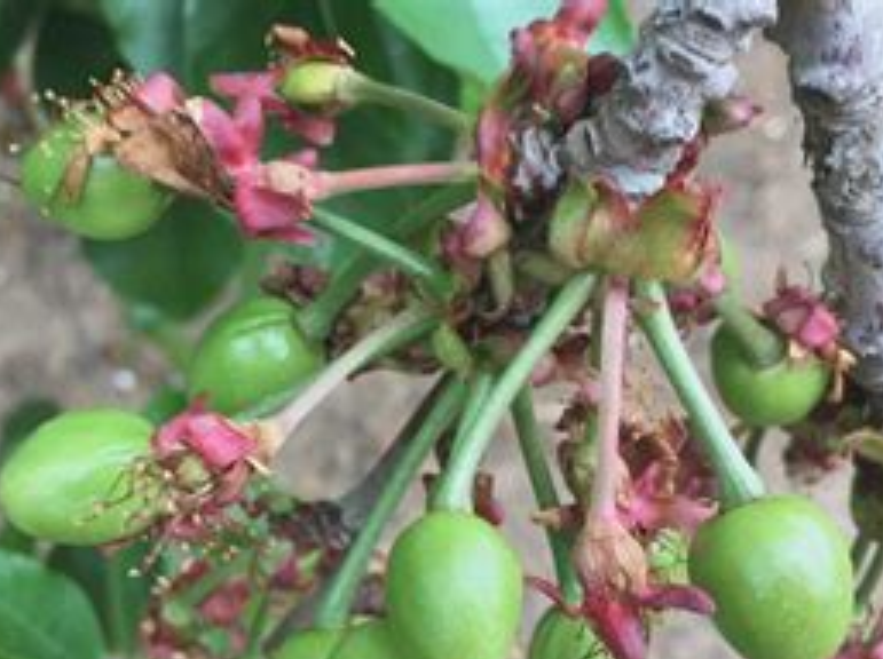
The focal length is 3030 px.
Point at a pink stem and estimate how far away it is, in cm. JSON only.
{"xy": [609, 403], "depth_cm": 20.2}
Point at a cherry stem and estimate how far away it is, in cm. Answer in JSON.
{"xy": [386, 506], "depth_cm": 22.3}
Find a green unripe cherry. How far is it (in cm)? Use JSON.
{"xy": [778, 581], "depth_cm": 20.4}
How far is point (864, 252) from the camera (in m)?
0.234
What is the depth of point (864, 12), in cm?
21.5
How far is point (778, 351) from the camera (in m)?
0.229
